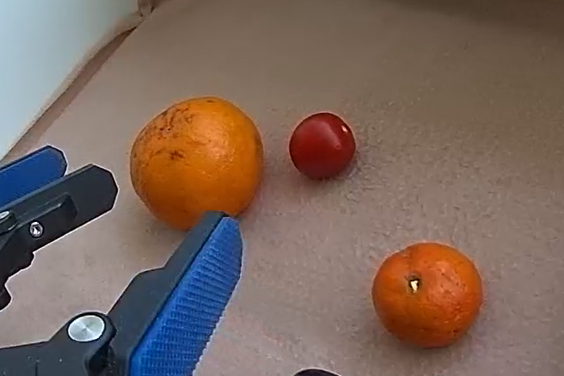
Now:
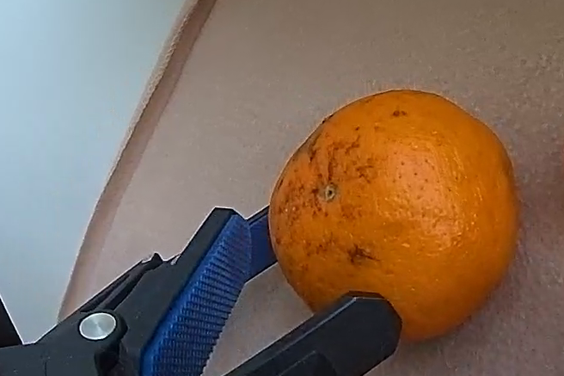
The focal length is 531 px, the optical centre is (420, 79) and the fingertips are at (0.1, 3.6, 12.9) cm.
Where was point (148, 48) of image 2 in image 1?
[59, 69]
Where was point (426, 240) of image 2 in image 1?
[208, 152]
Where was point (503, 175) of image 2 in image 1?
[254, 142]
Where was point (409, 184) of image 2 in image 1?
[206, 127]
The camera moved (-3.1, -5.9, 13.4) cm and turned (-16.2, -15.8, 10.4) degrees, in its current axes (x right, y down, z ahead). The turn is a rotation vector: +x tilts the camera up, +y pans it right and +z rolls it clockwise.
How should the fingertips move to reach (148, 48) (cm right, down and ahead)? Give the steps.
In image 1: (59, 69)
Lens distortion: too large to triangulate
Depth by eye ≈ 29.3 cm
Right of the camera ≈ -16.6 cm
Down from the camera ≈ -1.9 cm
From the fingertips = (right, down, depth) - fingertips = (-16.6, -1.9, 29.3) - (0.1, 3.6, 12.9) = (-16.7, -5.5, 16.4) cm
Would closing now pinch that exact spot? no
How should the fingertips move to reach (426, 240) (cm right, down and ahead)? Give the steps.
In image 1: (208, 152)
Lens distortion: large, but it has little effect on this depth
Corrected for the turn = (208, 152) rotated by (16.2, 15.8, -10.4) degrees = (367, 23)
Disparity in y = 23 - 240 = -217 px
Pixels from centre = 23 - 79 = -56 px
Depth = (focal length · move down - pixels from centre · move ahead) / disparity = (531 · (-5.9) - (-56) · 13.4) / (-217) = (-3132.9 - (-750.4)) / (-217) = -2382.5 / (-217) = 11.0 cm
Right of the camera ≈ 0.1 cm
Down from the camera ≈ 3.5 cm
From the fingertips = (right, down, depth) - fingertips = (0.1, 3.5, 11.0) - (0.1, 3.6, 12.9) = (0.0, -0.1, -1.9) cm
Would closing now pinch that exact spot? yes
